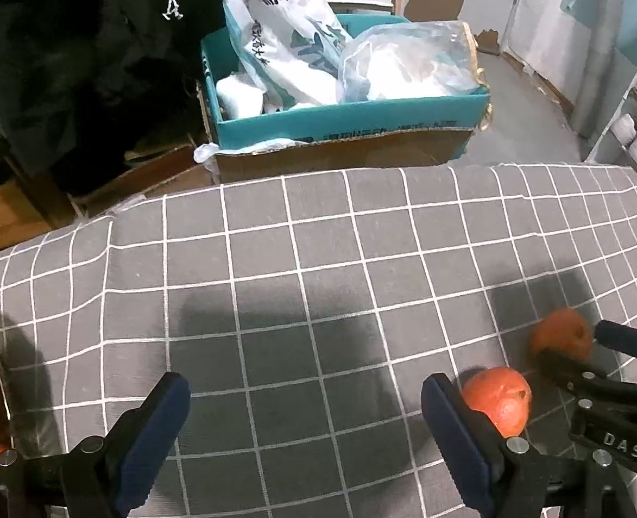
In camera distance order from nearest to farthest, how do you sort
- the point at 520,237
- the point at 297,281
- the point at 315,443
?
1. the point at 315,443
2. the point at 297,281
3. the point at 520,237

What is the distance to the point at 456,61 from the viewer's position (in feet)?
1.100

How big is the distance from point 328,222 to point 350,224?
0.014 metres

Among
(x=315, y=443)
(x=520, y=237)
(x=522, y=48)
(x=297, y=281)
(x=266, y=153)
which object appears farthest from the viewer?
(x=522, y=48)

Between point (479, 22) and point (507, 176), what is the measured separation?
5.200 ft

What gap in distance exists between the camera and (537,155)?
88.9cm

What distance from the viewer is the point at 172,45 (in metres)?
0.343

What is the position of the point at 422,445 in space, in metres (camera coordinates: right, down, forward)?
(0.059, 0.102, 0.158)

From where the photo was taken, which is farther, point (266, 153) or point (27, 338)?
point (266, 153)

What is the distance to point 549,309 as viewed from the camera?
0.205 m

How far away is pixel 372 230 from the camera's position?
0.707ft

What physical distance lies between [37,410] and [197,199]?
0.601 feet

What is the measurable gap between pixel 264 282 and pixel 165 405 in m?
0.116

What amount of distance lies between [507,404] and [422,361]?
6.0 cm

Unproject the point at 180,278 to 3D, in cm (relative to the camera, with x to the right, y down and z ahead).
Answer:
(-8.3, 1.1, 18.7)

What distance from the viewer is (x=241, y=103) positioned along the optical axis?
0.375m

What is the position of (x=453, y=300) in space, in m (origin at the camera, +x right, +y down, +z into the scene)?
(0.088, 0.026, 0.203)

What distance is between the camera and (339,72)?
367 millimetres

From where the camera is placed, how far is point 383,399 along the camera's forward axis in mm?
170

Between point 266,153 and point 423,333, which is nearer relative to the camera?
point 423,333

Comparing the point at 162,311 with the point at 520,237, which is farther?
the point at 520,237

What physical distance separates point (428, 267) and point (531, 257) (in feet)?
0.310

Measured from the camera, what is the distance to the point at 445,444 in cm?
8.2
